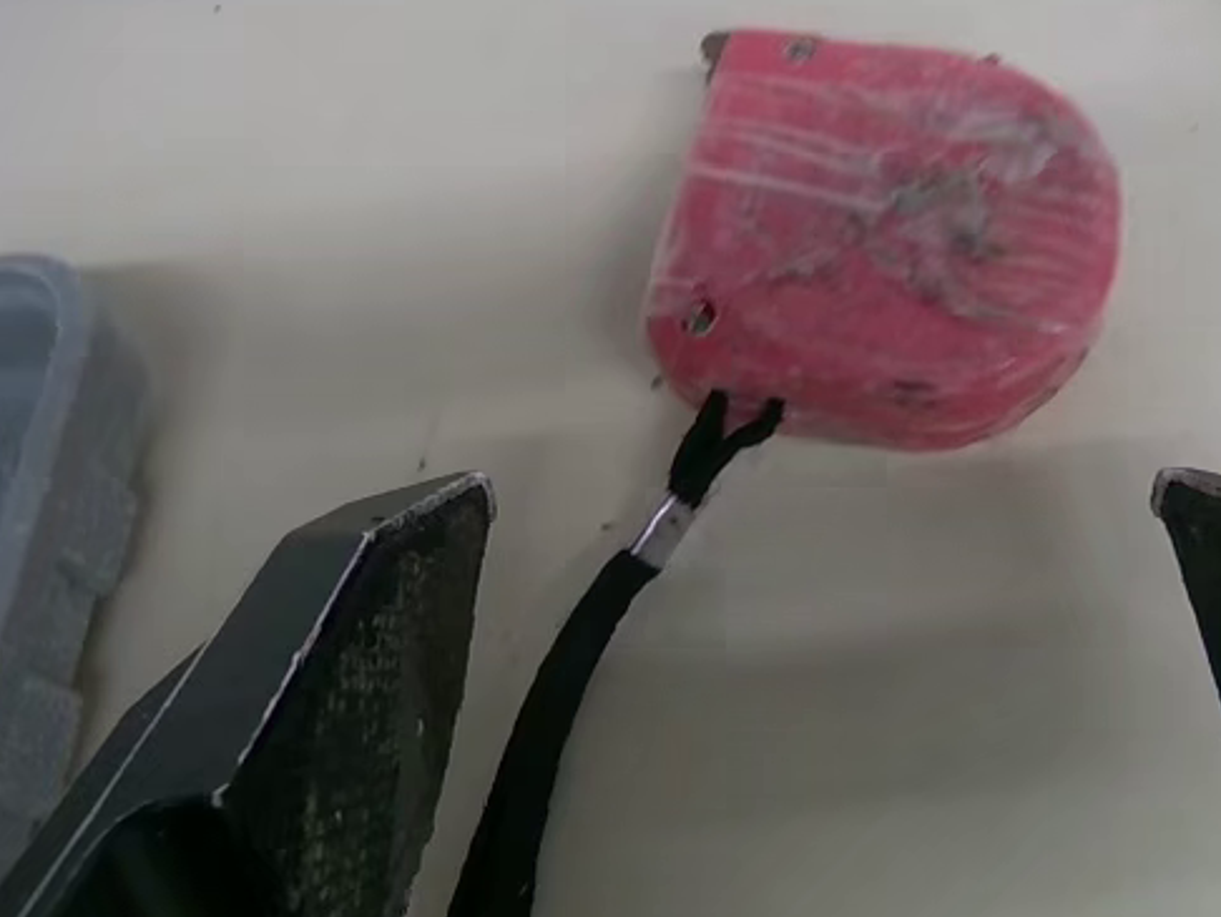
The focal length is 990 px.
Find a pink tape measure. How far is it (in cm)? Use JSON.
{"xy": [890, 244], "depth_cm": 11.9}
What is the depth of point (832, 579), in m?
0.116
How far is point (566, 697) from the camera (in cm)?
11.1
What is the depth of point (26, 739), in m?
0.101
